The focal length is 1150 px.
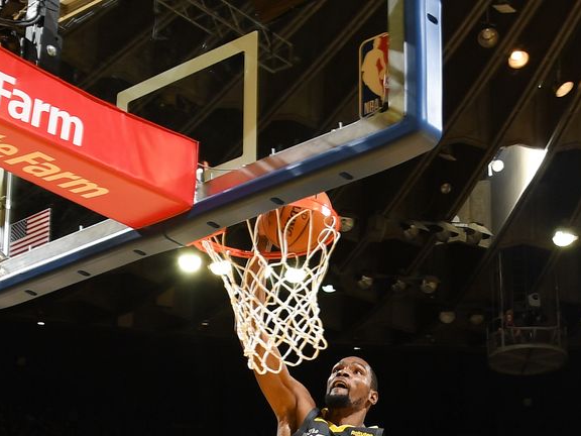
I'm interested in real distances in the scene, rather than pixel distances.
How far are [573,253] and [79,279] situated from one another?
42.2 ft

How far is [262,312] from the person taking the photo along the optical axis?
584 centimetres

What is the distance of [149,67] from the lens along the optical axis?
11848 millimetres

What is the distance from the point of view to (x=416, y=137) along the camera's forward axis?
3.90 metres

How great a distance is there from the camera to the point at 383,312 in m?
17.3

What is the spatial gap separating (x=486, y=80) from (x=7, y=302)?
27.4 ft

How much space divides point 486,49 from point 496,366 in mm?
5867

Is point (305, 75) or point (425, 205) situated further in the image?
point (425, 205)

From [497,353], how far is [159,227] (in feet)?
39.9

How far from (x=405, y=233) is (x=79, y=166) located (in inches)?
419

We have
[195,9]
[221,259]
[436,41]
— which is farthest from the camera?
[195,9]

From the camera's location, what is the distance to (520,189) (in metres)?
15.4

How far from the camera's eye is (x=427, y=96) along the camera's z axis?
3933 mm

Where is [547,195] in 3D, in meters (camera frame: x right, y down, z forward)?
(3.44, -0.30, 15.46)

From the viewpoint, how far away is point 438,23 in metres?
4.13

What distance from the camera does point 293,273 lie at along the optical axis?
614 cm

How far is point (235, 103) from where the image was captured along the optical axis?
10428 mm

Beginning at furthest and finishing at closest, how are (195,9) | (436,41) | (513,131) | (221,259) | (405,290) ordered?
(405,290)
(513,131)
(195,9)
(221,259)
(436,41)

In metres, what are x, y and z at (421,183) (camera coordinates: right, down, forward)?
(1.69, -0.45, 14.89)

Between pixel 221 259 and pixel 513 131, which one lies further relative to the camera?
pixel 513 131

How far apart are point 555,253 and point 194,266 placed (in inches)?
195

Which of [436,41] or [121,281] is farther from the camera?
[121,281]

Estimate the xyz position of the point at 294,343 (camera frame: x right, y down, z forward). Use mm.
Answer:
(18, 637, 5852)
